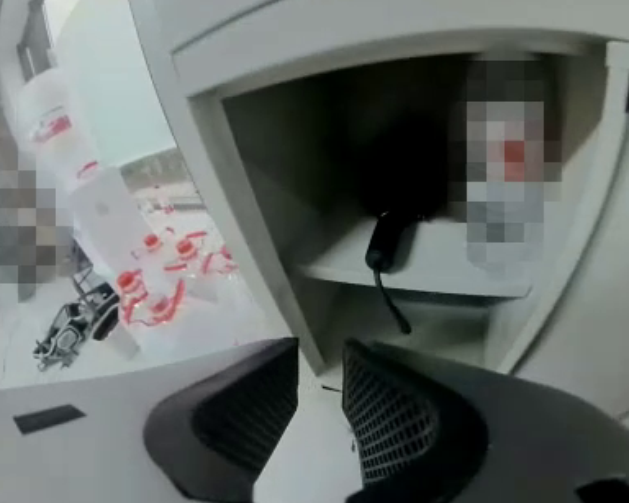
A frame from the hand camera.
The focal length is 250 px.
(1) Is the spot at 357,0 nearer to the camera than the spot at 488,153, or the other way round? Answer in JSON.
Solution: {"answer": "spot at 357,0"}
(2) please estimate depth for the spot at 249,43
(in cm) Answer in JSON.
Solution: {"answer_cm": 9.9}
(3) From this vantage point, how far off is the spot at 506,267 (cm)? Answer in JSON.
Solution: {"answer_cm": 21.6}
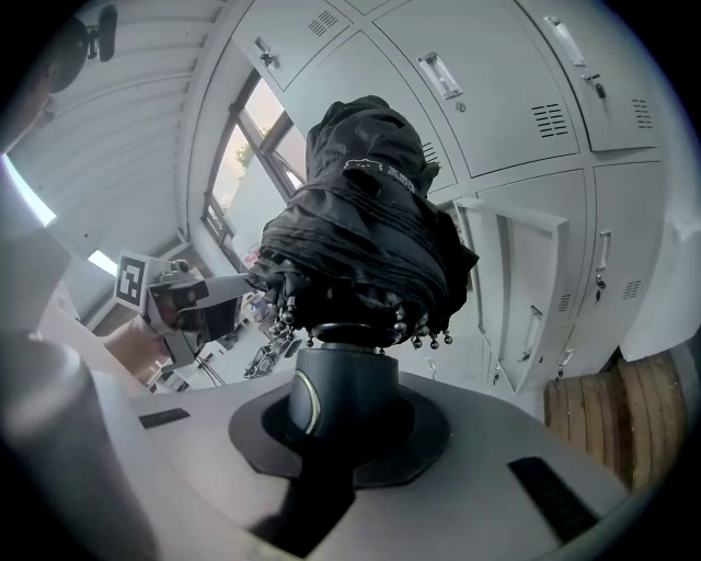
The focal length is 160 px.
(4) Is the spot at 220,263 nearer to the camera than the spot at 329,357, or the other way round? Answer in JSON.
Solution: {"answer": "spot at 329,357"}
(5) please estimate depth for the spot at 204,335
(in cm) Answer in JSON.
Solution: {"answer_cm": 19.4}
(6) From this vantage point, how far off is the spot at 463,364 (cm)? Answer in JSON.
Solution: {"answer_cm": 61.7}
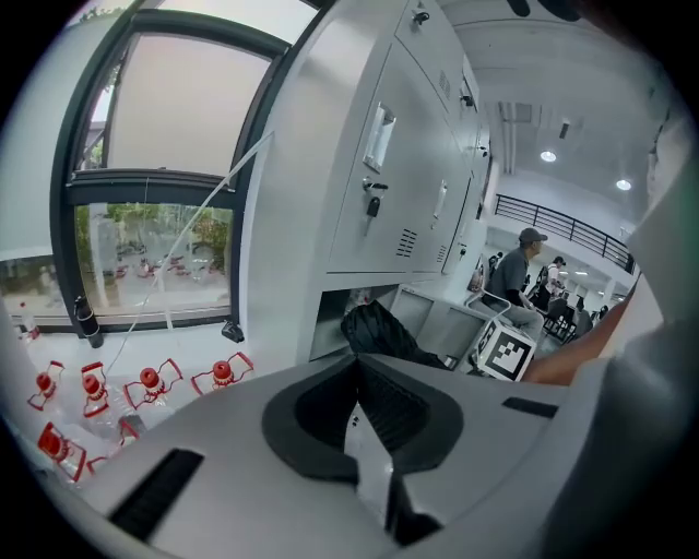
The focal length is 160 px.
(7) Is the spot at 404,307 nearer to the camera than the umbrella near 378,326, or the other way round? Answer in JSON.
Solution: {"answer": "umbrella near 378,326"}
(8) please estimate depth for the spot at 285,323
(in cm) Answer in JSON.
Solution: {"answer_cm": 29.7}
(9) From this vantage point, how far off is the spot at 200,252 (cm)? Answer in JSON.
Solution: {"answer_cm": 71.2}
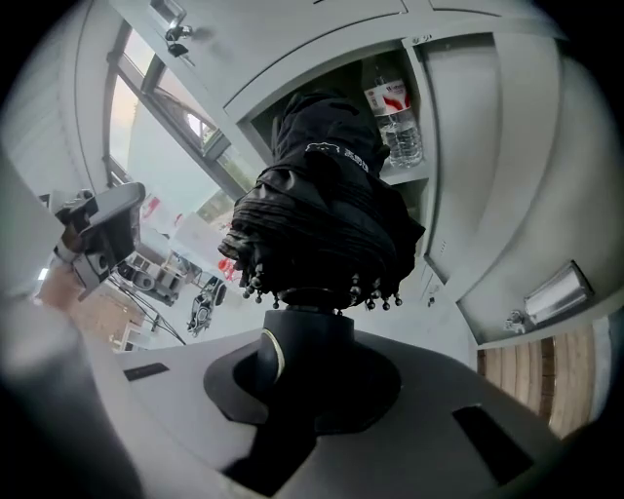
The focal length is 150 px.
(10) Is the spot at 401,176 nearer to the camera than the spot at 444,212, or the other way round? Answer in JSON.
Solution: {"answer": "spot at 444,212"}
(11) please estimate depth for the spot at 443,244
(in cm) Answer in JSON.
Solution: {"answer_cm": 25.0}
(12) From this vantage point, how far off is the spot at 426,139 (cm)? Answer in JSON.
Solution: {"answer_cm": 18.4}
